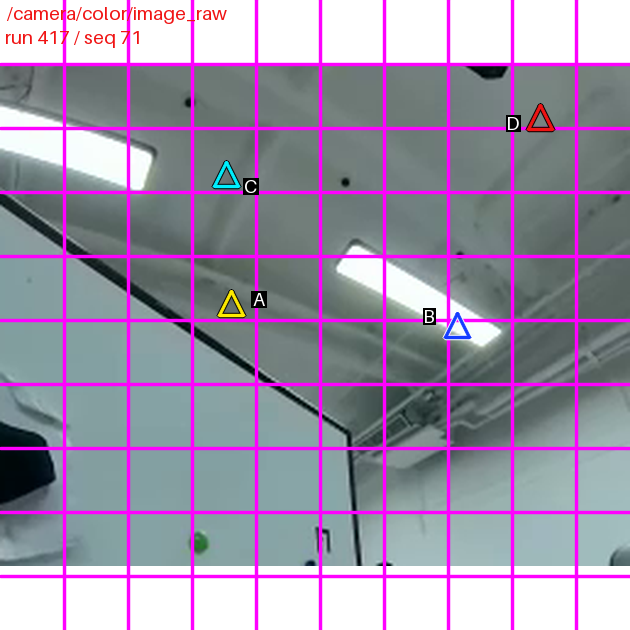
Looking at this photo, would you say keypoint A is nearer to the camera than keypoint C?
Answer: no
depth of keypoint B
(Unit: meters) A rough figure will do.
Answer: 2.3
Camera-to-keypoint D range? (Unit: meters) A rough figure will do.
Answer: 2.2
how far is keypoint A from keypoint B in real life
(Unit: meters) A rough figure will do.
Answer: 1.8
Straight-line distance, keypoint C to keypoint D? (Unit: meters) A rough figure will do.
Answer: 2.1
